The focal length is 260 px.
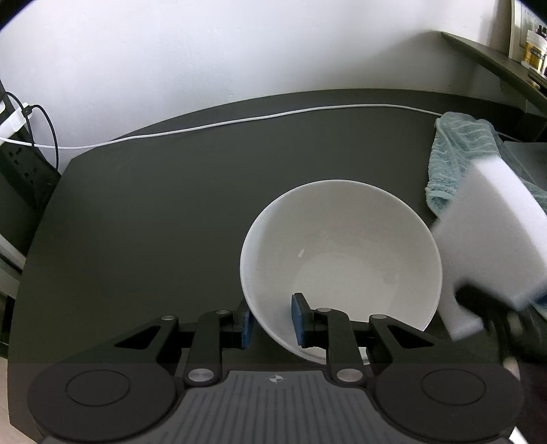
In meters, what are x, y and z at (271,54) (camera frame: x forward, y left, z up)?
(0.384, 0.006, 0.334)

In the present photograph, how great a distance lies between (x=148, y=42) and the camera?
324 mm

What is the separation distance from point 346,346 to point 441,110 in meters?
0.493

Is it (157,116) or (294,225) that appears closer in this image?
(294,225)

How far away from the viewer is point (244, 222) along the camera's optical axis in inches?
10.32

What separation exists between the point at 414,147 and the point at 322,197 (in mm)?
225

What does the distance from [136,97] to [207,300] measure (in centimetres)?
45.2

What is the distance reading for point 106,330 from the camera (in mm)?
205

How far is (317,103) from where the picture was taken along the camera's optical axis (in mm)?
393

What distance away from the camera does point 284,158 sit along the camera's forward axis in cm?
31.4

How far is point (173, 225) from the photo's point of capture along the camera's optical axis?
0.900 ft

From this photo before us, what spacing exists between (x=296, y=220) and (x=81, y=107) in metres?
0.561

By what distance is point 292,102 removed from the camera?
0.405m

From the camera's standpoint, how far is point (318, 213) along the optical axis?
182 mm

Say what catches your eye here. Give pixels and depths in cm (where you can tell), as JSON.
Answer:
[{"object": "sponge", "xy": [492, 239]}, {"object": "dark table", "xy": [154, 222], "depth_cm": 28.1}, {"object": "shelf", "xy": [495, 57]}, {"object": "white cable", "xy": [239, 120]}, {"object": "power strip", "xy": [13, 164]}, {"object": "white bowl", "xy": [342, 252], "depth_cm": 19.2}]

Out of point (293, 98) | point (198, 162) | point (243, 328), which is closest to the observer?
point (243, 328)

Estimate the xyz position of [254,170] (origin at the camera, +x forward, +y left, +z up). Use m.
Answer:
(0.307, 0.025, 0.080)

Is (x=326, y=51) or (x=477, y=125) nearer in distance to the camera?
(x=477, y=125)
